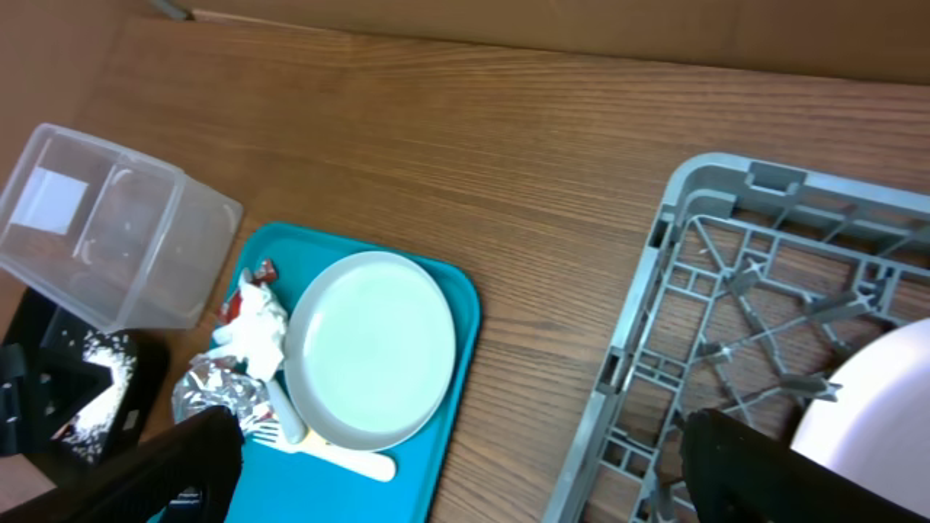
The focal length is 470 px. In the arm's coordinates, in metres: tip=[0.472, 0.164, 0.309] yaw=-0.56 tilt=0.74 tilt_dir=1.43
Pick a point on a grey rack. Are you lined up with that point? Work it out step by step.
Grey rack: pixel (782, 273)
Spot straight below the gripper: (596, 389)
Error right in the image: about 0.138 m
Error up in the image: about 0.084 m
Image right, in the arm's axes = (cos(yaw), sin(yaw)) = (cos(-0.56), sin(-0.56)) = (0.847, -0.531)
Image up, in the arm's axes = (-sin(yaw), cos(yaw)) = (0.531, 0.847)
Move = error right * image right + error up * image up = 0.138 * (0.847, -0.531) + 0.084 * (0.531, 0.847) = (0.161, -0.002) m
Target = tip + move = (0.472, 0.164) + (0.161, -0.002) = (0.633, 0.162) m
Length of the move = sqrt(0.161^2 + (-0.002)^2) = 0.161 m
Lined up (within 0.02 m)? 0.161 >= 0.02, so no
